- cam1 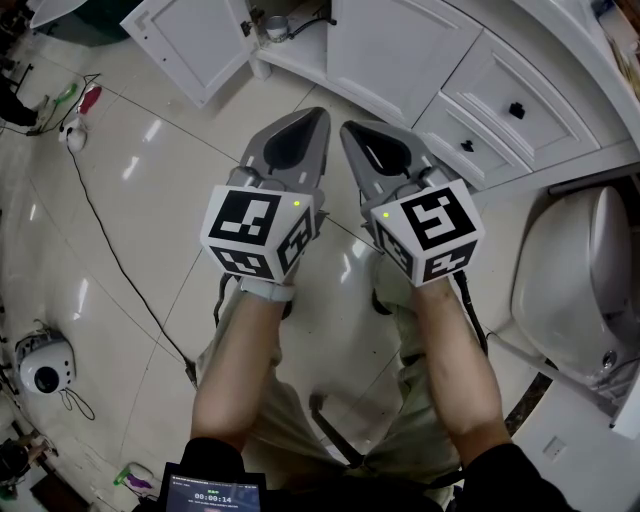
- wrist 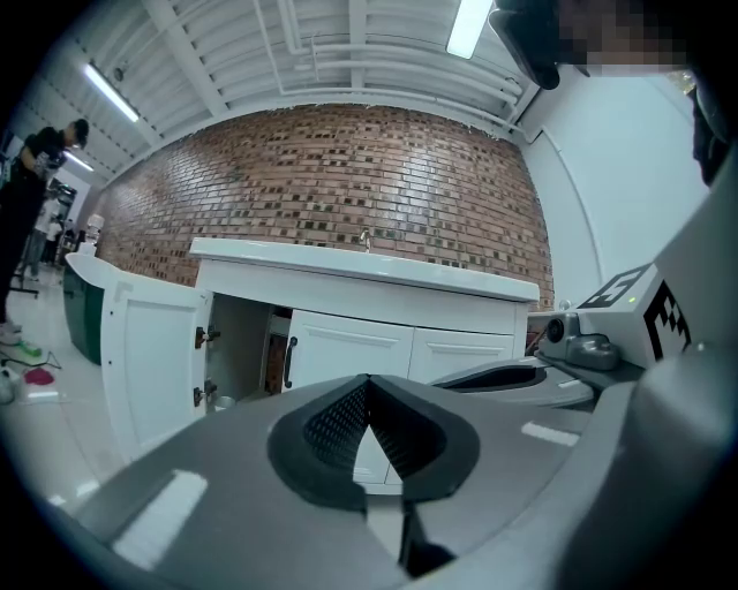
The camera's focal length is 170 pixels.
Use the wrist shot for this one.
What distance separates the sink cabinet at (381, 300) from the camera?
It's about 40.1 cm away.
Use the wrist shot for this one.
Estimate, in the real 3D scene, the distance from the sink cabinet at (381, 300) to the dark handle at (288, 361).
It comes to 25.8 cm.
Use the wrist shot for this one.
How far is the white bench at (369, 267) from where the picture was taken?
Around 37.1 cm.
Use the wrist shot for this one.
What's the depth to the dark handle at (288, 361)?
It's about 36.7 cm away.
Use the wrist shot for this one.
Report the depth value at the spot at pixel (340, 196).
Maybe 96.6 cm.
